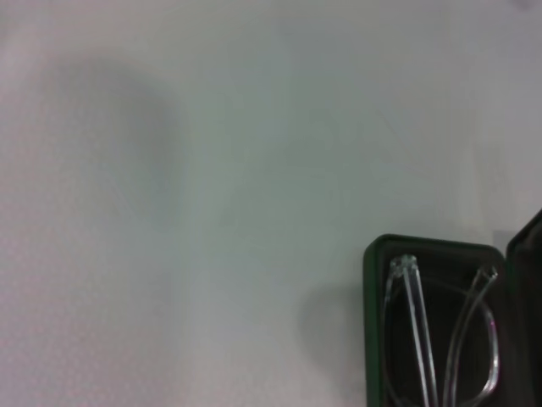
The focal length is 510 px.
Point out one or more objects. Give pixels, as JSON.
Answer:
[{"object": "glasses", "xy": [440, 340]}]

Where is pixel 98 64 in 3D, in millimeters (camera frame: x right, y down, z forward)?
(-91, -72, 265)

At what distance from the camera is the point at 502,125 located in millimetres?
302

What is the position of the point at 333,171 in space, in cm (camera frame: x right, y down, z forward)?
(3.0, -1.7, 26.7)

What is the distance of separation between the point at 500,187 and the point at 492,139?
3.0cm

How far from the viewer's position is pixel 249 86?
0.910 feet

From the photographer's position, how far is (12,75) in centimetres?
25.5

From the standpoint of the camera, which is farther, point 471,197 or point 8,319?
point 471,197

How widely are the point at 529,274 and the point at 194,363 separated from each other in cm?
14.9

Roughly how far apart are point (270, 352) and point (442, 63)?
200mm

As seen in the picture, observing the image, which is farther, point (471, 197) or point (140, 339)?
point (471, 197)

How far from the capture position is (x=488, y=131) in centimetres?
29.8

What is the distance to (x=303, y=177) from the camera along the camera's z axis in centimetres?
26.3

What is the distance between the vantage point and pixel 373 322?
0.758 feet

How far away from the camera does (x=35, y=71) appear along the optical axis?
258mm

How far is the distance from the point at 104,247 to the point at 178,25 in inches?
5.17

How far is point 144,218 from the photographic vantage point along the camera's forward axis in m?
0.24
